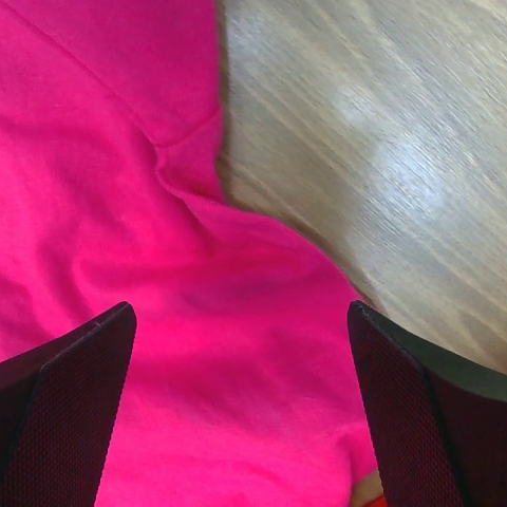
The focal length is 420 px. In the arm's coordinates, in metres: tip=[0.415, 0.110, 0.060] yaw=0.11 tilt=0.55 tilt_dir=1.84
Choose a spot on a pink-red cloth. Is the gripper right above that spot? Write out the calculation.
Pink-red cloth: pixel (68, 116)
Going straight down, the gripper lands at: (249, 272)
Offset right in the picture ≈ -0.074 m
Offset up in the picture ≈ 0.068 m
Picture right, in the arm's axes = (cos(yaw), sin(yaw)) = (cos(0.11), sin(0.11)) = (0.994, 0.110)
Picture up, in the arm's axes = (-sin(yaw), cos(yaw)) = (-0.110, 0.994)
Move = offset right * picture right + offset up * picture up = -0.074 * (0.994, 0.110) + 0.068 * (-0.110, 0.994) = (-0.081, 0.059) m
Target = tip + move = (0.415, 0.110) + (-0.081, 0.059) = (0.334, 0.169) m
Length of the move = sqrt((-0.081)^2 + 0.059^2) = 0.100 m
Lined up (within 0.02 m)? 0.100 >= 0.02, so no
